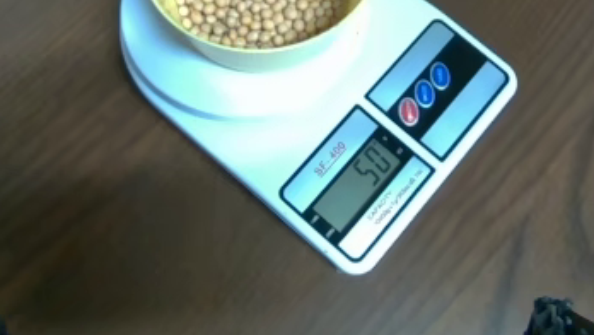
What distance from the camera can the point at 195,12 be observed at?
11.51 inches

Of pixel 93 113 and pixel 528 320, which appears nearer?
pixel 528 320

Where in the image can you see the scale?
(308, 135)

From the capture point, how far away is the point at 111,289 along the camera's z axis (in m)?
0.296

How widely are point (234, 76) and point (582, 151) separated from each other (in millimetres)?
201

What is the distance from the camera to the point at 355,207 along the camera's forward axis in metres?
0.292

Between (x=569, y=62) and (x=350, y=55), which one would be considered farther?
(x=569, y=62)

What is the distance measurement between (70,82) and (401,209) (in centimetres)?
21.2

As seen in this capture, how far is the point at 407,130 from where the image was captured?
30.5 cm

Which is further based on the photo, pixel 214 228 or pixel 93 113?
pixel 93 113

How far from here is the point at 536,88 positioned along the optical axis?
1.092 ft

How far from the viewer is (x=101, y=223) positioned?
0.307 metres

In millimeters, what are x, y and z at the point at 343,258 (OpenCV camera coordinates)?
(23, 46, 286)

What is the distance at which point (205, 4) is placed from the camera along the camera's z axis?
29.4 cm

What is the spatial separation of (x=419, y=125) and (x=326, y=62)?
0.203 feet

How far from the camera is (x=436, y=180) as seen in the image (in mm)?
300

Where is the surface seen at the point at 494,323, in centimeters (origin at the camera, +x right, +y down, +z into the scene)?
(10.0, 8.0, 29.1)

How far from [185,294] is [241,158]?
0.257ft
